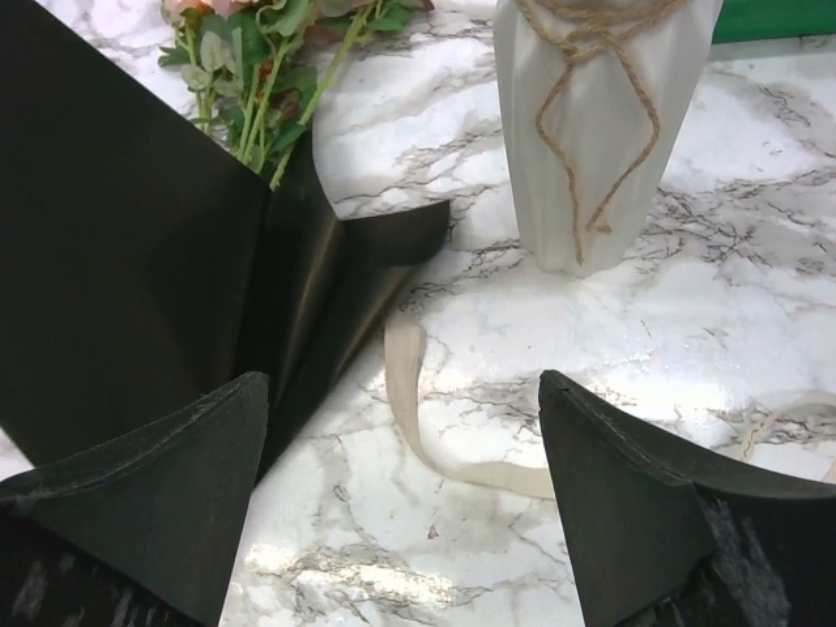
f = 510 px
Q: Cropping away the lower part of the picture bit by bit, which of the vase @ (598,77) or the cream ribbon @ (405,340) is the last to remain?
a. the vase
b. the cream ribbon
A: a.
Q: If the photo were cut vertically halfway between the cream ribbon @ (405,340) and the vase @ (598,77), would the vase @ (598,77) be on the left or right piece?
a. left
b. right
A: b.
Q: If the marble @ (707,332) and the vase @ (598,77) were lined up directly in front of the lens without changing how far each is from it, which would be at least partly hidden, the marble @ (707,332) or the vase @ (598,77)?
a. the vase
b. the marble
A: b.
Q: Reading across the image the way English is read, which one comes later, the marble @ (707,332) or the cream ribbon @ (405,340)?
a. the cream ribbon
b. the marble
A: b.
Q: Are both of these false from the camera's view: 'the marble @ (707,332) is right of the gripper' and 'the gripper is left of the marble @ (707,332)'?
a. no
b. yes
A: a.
